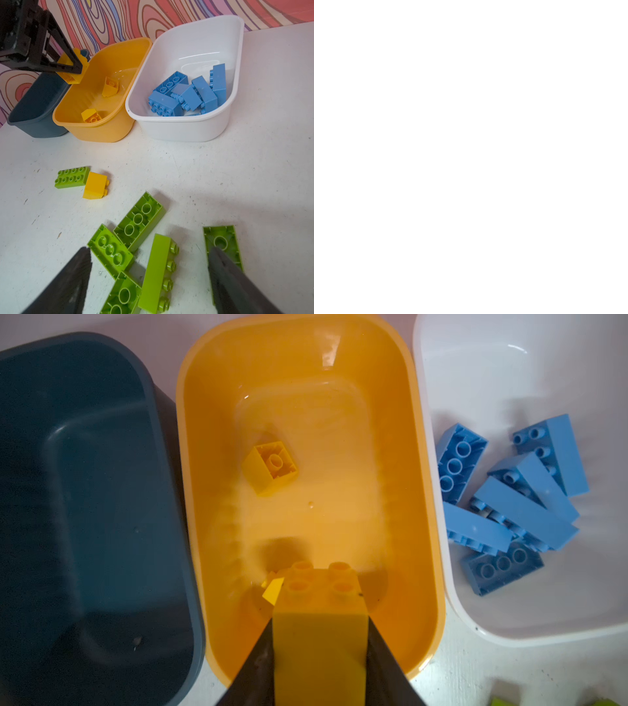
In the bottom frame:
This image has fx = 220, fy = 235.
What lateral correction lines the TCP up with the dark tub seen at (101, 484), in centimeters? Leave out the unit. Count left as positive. 20.1
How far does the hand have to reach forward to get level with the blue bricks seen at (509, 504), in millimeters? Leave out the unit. 92
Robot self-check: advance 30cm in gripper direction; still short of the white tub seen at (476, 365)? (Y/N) N.
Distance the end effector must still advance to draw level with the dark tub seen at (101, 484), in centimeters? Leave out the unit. 13.6
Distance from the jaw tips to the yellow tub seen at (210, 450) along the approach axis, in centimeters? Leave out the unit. 11.4
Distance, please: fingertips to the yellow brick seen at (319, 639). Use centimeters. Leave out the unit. 2.6
